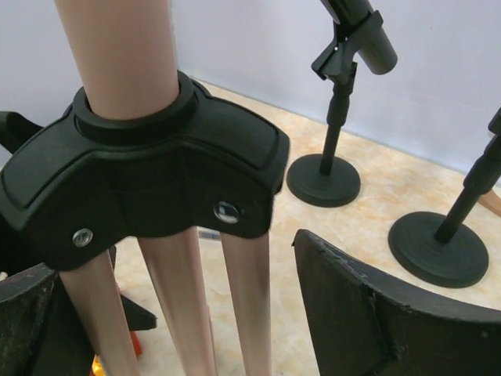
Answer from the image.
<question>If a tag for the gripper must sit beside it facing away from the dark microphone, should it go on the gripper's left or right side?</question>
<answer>Left</answer>
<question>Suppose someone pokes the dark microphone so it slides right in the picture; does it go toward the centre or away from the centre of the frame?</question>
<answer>Away from the centre</answer>
